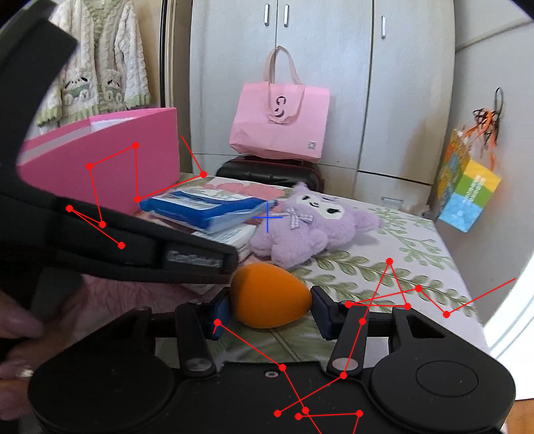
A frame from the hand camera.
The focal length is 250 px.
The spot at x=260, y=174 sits 78.4 centimetres from the camera.
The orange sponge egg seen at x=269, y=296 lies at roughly 12.2 centimetres from the camera.
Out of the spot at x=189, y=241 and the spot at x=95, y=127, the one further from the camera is the spot at x=95, y=127.
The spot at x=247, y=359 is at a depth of 13.1 centimetres.
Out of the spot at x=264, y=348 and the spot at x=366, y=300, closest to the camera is the spot at x=264, y=348.
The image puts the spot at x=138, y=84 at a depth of 82.8 centimetres.
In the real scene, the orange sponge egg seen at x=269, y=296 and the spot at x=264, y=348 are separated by 4.1 centimetres, point to point.
